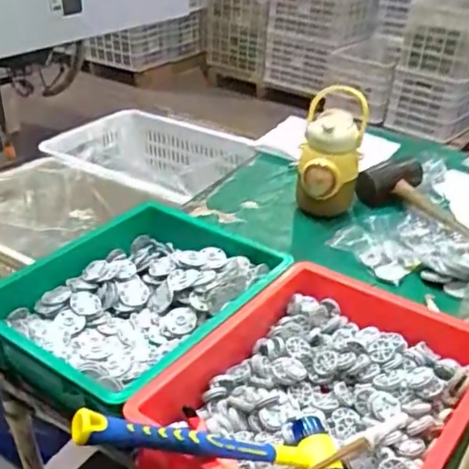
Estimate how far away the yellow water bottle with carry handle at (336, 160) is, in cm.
99.6
